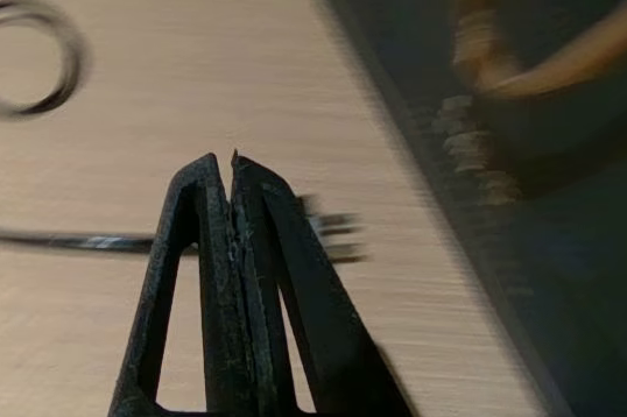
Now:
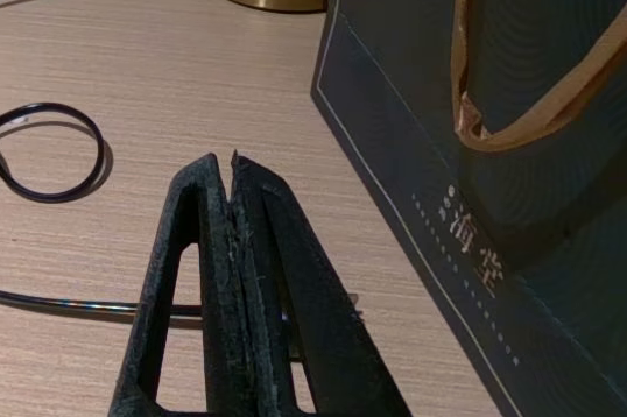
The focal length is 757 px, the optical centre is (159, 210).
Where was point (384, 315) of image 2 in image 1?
[381, 229]
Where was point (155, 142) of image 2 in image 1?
[131, 35]
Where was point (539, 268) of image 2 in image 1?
[551, 199]
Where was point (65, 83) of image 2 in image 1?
out of view
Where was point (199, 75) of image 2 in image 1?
out of view
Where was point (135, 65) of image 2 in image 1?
out of view
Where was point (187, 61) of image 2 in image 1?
out of view
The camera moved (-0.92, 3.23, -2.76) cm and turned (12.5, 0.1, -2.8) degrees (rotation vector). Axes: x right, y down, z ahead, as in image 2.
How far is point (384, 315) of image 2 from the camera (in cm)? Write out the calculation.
In image 1: (381, 229)
Lens distortion: small
Corrected for the turn = (381, 229) rotated by (-12.5, -0.1, 2.8) degrees = (381, 409)
Disparity in y = 409 − 315 = 94 px
Pixels from centre = 409 − 210 = 199 px
Depth = (focal length × move down − pixels from centre × move ahead) ÷ disparity = (757 × 3.23 − 199 × (-2.76)) ÷ 94 = (2445.11 − (-549.24)) ÷ 94 = 2994.35 ÷ 94 = 31.9 cm
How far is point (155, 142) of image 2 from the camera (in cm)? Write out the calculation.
In image 1: (131, 35)
Lens distortion: small
Corrected for the turn = (131, 35) rotated by (-12.5, -0.1, 2.8) degrees = (135, 202)
Disparity in y = 202 − 142 = 60 px
Pixels from centre = 202 − 210 = -8 px
Depth = (focal length × move down − pixels from centre × move ahead) ÷ disparity = (757 × 3.23 − (-8) × (-2.76)) ÷ 60 = (2445.11 − 22.08) ÷ 60 = 2423.03 ÷ 60 = 40.4 cm
